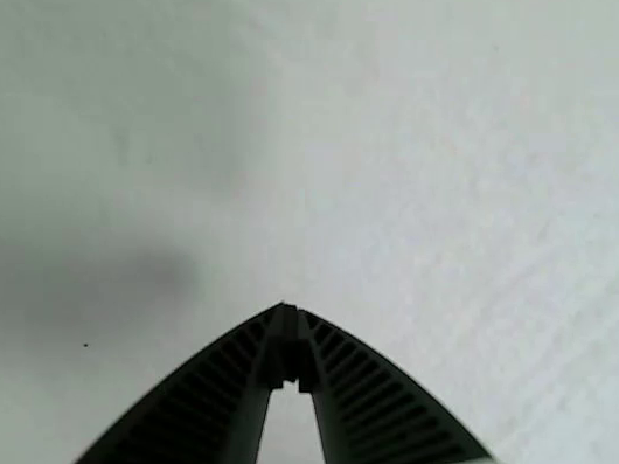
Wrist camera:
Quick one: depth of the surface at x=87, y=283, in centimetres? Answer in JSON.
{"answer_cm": 15.8}
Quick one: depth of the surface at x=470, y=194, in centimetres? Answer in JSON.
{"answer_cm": 14.6}
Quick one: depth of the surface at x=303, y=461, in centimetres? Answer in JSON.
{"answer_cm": 18.4}
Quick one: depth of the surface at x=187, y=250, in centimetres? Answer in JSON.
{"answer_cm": 15.4}
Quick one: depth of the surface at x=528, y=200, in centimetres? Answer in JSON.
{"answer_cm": 14.6}
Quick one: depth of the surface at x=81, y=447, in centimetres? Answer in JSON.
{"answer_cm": 18.4}
